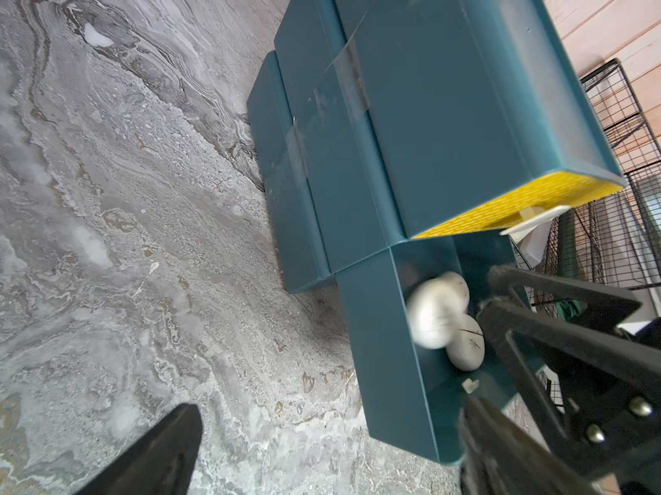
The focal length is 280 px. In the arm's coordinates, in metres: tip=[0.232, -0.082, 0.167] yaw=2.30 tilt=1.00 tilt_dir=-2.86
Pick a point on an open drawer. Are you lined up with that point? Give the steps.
Open drawer: at (380, 343)
Where the gripper would land, going straight down: (217, 391)
Gap right in the image ≈ 0.072 m
Gap up in the image ≈ 0.028 m
Image right, in the arm's axes = (cos(yaw), sin(yaw)) = (cos(2.30), sin(2.30)) = (-0.666, 0.746)
Image up, in the arm's axes = (-sin(yaw), cos(yaw)) = (-0.746, -0.666)
Move = gap right × image right + gap up × image up = 0.072 × (-0.666, 0.746) + 0.028 × (-0.746, -0.666) = (-0.069, 0.035) m
New position = tip + move = (0.232, -0.082) + (-0.069, 0.035) = (0.163, -0.047) m
Distance to move = √((-0.069)² + 0.035²) = 0.077 m
Lined up (within 0.02 m)? 0.077 ≥ 0.02, so no
